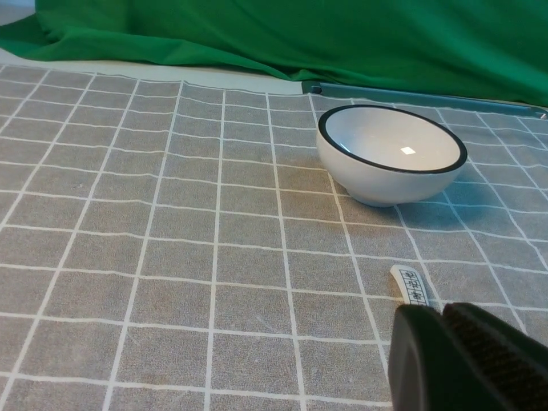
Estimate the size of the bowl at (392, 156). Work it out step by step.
True size ≈ 10.4 cm
Opposite edges: (317, 146), (460, 170)
Size in the image = sqrt((460 - 317)^2 + (170 - 146)^2) = 145 px
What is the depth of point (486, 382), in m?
0.09
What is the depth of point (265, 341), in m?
0.29
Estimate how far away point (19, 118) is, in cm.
46.5
